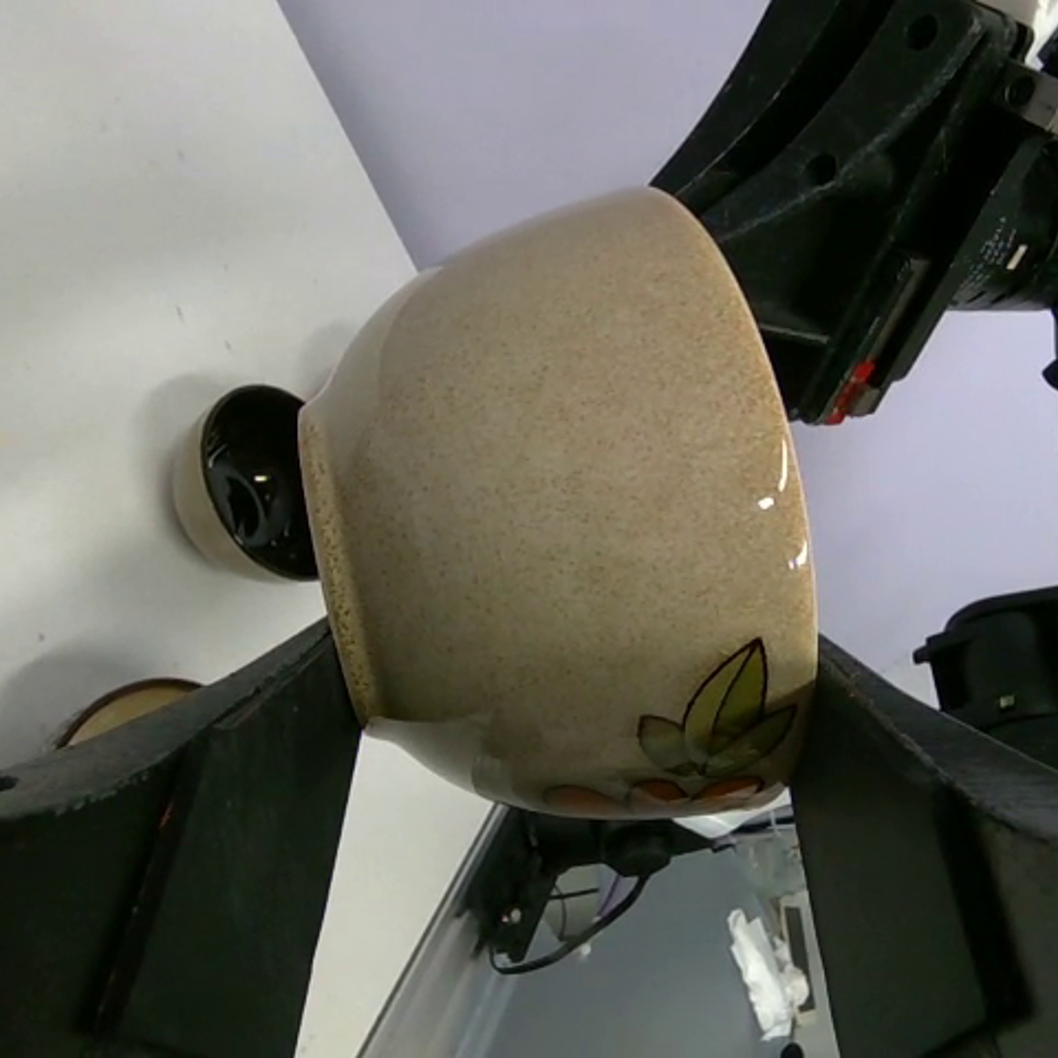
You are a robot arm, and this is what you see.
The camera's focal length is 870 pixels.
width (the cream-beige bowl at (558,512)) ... 6.8 centimeters
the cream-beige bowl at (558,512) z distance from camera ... 11.3 centimeters
